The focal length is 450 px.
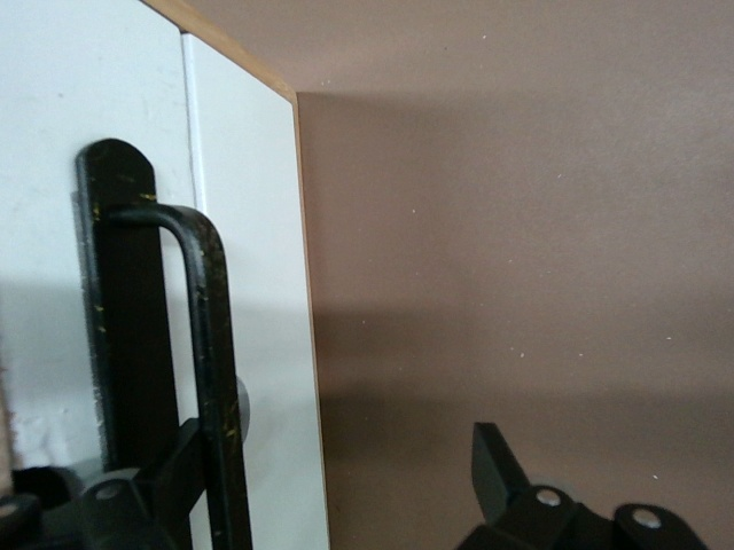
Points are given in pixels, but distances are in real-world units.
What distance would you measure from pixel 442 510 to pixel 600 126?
245 millimetres

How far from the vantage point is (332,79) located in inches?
10.77

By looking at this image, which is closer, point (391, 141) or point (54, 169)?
point (54, 169)

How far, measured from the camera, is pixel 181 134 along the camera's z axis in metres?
0.182

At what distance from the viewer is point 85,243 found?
13.7 cm

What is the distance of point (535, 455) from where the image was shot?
26.1 centimetres

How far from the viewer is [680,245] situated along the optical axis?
23.3cm

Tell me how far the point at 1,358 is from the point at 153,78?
0.369 ft

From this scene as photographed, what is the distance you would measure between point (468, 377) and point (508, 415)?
0.032m

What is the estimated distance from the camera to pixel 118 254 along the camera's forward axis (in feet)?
0.476

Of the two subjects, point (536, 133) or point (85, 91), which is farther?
point (536, 133)

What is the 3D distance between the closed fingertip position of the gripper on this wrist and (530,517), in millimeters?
82

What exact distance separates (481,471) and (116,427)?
11.6 centimetres

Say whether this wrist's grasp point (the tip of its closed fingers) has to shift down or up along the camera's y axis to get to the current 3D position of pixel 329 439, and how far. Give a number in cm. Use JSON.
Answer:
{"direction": "down", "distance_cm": 4.4}

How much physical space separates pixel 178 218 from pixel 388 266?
154 mm

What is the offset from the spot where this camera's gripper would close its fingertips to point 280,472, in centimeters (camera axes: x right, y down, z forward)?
(-3.9, 4.4, 7.9)

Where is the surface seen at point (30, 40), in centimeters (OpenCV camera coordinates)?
(-9.6, -6.8, 12.5)

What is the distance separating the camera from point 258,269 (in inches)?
9.14

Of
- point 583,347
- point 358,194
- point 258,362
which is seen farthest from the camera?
point 358,194

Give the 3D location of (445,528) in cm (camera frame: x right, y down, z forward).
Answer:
(4.8, 15.8, 28.0)

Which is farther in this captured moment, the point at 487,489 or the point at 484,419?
the point at 484,419

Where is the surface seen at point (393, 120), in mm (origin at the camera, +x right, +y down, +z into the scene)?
(14, -95, 266)

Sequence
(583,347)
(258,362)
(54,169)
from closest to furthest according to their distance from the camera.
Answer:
(54,169)
(258,362)
(583,347)

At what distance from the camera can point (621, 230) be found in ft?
0.785

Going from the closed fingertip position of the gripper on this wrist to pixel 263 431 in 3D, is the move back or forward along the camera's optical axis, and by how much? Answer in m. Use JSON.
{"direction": "forward", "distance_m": 0.064}

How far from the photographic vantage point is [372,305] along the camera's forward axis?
0.916ft
